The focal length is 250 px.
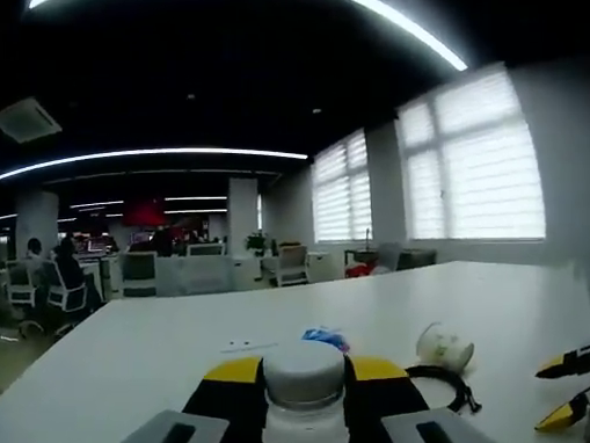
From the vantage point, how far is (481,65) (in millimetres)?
1636

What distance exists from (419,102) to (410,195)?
120.6cm

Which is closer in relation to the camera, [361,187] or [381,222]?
[381,222]

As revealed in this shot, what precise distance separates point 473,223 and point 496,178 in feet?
1.711

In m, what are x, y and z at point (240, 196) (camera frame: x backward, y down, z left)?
(-5.189, -0.541, 1.174)

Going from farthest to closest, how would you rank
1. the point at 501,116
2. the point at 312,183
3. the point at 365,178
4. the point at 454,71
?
the point at 312,183 > the point at 365,178 > the point at 454,71 > the point at 501,116

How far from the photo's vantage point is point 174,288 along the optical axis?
1.151m

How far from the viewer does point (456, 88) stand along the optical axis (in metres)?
2.023

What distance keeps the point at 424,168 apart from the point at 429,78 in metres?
1.224

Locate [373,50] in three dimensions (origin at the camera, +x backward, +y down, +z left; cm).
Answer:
(-209.6, -188.7, -80.2)

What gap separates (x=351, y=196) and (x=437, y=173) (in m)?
1.536

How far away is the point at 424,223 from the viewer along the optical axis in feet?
8.257

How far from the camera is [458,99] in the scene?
6.644 feet

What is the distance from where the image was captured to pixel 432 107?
7.700ft

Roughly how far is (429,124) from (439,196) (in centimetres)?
88.5

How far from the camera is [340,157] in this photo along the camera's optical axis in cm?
402.4

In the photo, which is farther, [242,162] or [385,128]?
[242,162]

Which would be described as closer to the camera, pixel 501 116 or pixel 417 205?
pixel 501 116

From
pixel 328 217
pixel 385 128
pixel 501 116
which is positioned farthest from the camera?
pixel 328 217

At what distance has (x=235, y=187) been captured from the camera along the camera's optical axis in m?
5.193

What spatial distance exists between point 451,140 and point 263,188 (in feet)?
14.308

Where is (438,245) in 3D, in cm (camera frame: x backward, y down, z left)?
(-228.8, 23.2, -152.6)

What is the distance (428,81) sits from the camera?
2375 mm
